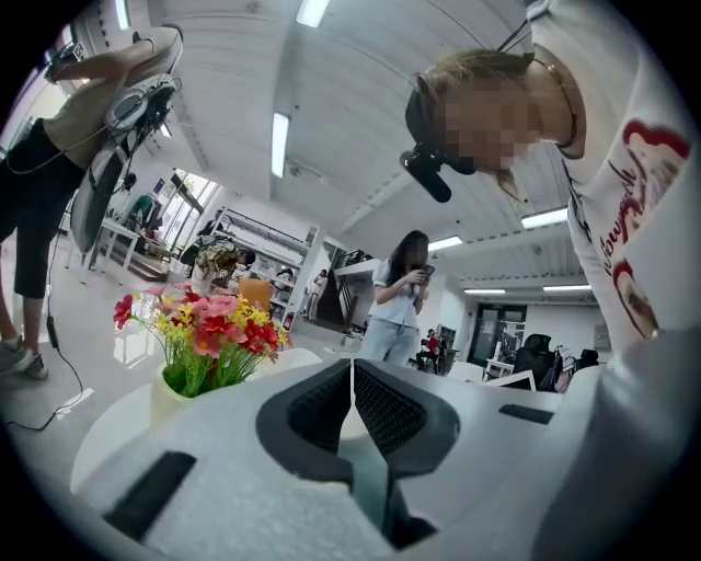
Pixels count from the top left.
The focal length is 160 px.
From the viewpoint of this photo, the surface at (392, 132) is 1.543 metres away.
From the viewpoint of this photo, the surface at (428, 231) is 3.246 metres away.
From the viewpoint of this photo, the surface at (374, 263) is 5.342 metres away.
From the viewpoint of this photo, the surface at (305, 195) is 3.356 metres away.
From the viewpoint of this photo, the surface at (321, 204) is 3.542 metres away.
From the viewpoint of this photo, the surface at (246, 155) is 2.370 metres away.
